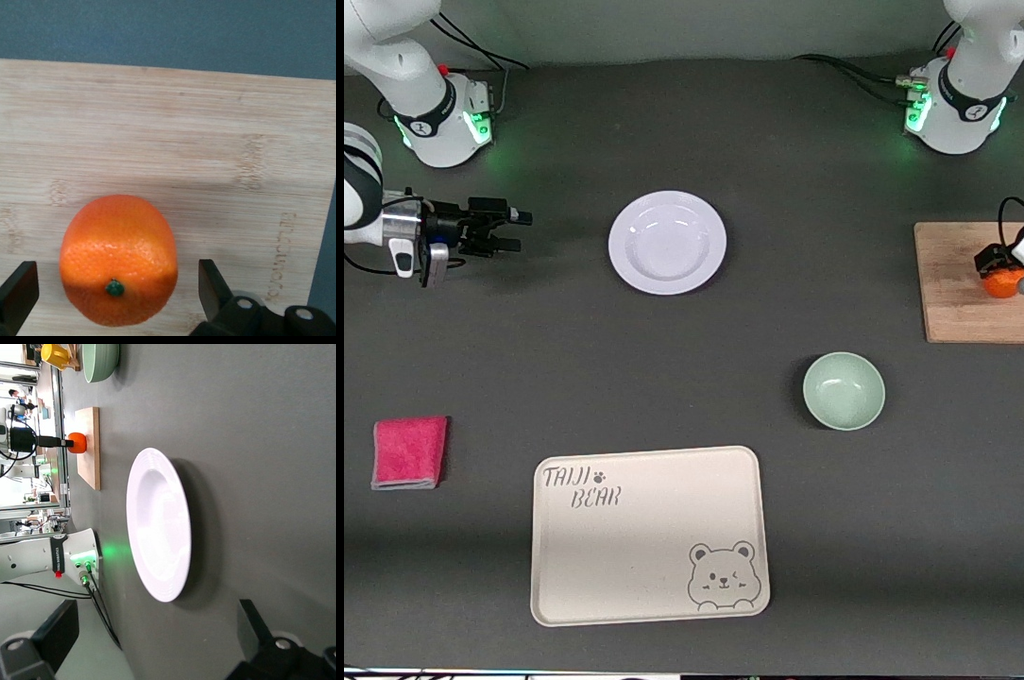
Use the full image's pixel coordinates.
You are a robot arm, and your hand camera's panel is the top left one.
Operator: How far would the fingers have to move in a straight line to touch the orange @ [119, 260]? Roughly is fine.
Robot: 0.04 m
